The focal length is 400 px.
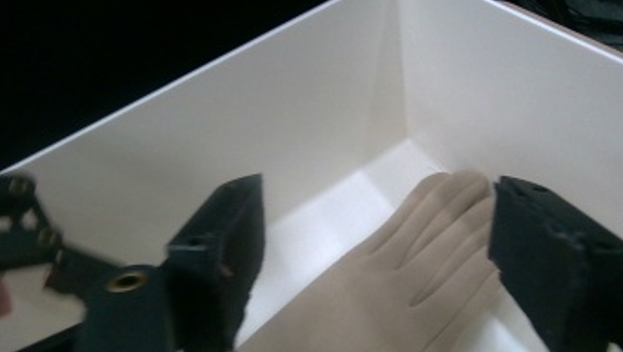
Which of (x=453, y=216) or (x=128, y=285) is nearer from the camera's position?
(x=128, y=285)

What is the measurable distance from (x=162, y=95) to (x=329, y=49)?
0.10 m

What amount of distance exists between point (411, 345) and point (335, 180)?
0.14 m

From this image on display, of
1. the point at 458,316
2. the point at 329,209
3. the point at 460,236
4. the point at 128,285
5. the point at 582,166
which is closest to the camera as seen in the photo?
the point at 128,285

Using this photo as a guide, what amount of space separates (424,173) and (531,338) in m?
0.13

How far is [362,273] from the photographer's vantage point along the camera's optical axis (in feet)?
0.75

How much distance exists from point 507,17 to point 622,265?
142mm

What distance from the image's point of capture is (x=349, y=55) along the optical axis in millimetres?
244

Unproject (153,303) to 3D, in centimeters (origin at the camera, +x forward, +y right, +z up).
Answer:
(6.2, -2.4, -2.0)

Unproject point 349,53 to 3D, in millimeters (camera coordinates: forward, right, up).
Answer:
(243, 24, 75)

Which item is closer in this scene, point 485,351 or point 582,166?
point 582,166

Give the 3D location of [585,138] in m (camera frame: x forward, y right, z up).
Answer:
(0.164, 0.120, 0.016)

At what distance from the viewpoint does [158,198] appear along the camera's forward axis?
0.24m

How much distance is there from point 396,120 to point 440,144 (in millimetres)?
39

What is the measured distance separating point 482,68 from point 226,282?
18.3 centimetres

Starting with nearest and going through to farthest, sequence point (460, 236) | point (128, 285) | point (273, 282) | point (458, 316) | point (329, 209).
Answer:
1. point (128, 285)
2. point (458, 316)
3. point (460, 236)
4. point (273, 282)
5. point (329, 209)

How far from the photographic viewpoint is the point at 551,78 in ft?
0.54

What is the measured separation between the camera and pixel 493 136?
0.22 meters

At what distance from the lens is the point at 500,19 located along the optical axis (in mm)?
174

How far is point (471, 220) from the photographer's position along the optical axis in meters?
0.23

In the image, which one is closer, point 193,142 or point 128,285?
point 128,285

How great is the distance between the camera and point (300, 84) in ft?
0.79

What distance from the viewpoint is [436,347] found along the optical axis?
20.1cm
